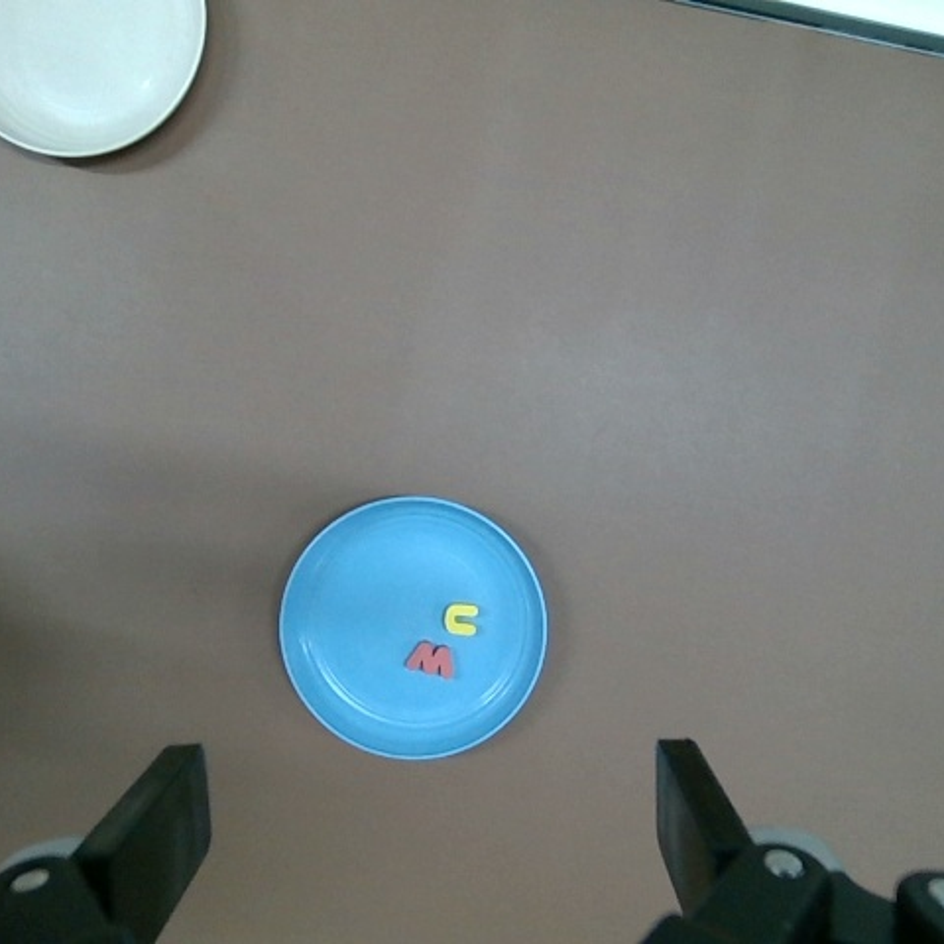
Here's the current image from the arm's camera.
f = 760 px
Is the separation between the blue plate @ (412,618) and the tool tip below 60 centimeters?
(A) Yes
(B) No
(A)

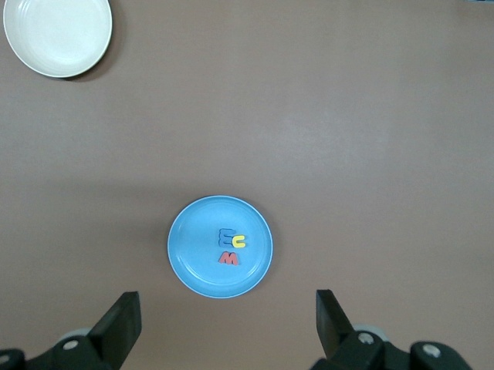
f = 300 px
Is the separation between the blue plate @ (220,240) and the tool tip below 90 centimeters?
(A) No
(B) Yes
(B)

